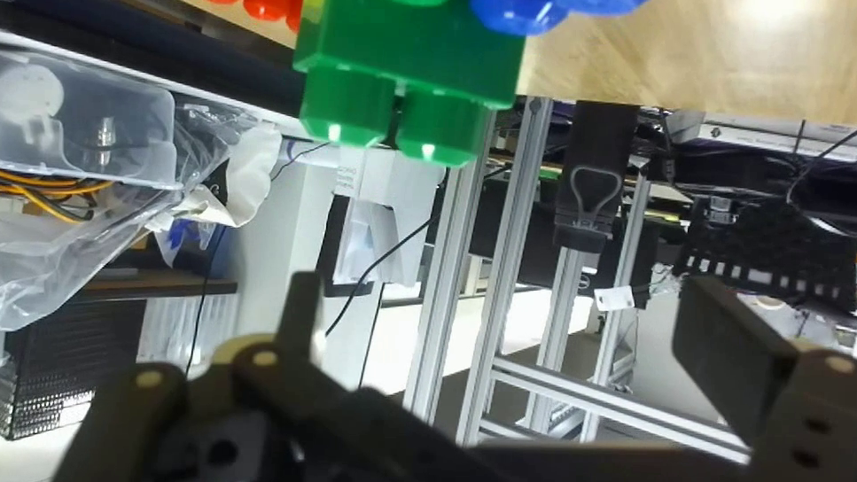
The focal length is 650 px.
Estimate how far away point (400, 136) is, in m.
0.203
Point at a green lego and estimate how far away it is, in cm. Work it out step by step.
Position in the image: (378, 44)
Endpoints: (303, 22), (520, 67)
Apparent span = sqrt((520 - 303)^2 + (67 - 22)^2) = 222 px
Physical span: about 6.6 cm
Depth = focal length * physical span / apparent span = 650 * 6.6 / 222 = 19.3 cm
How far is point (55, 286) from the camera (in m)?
0.926
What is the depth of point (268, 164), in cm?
136.0
